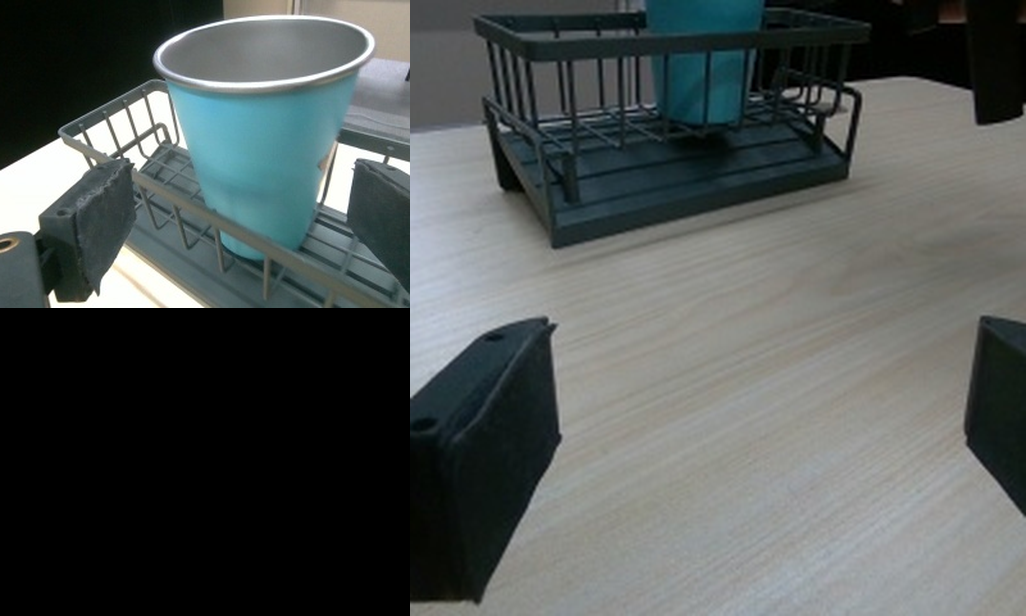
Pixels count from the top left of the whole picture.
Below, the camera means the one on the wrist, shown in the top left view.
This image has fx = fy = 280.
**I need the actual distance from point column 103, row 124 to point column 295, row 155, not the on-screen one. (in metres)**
0.344 metres.

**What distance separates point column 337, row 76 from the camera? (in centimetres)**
8.9 centimetres.

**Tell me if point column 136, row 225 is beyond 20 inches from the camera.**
Nope.

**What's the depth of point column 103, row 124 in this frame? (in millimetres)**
398 millimetres.

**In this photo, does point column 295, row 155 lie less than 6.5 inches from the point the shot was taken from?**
Yep.

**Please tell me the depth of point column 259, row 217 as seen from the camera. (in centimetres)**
13.3 centimetres.

